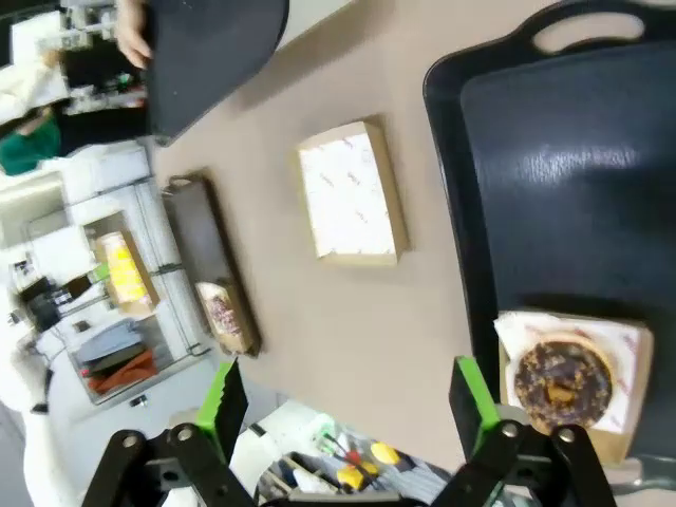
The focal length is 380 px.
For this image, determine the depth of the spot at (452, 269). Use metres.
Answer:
0.360 m.
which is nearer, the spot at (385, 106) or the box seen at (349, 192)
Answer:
The spot at (385, 106).
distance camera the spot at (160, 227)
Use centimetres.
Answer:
390.8 cm.
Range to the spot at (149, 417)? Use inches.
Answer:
145.4 in.
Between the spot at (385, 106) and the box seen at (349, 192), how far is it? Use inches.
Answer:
4.3 in.
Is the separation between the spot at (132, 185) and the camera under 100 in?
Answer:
No.
